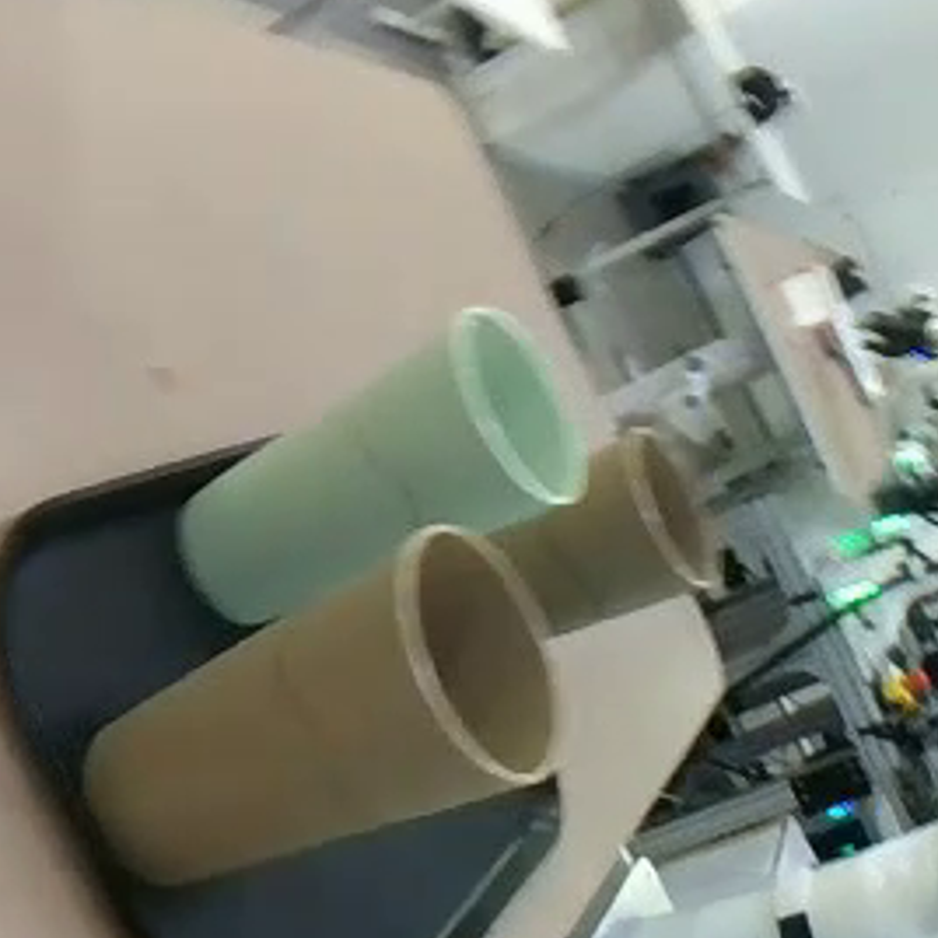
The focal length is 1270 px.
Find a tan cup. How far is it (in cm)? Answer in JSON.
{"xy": [390, 705], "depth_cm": 35.5}
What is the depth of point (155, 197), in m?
0.59
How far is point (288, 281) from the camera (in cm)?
68.6
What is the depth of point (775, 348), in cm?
217.7
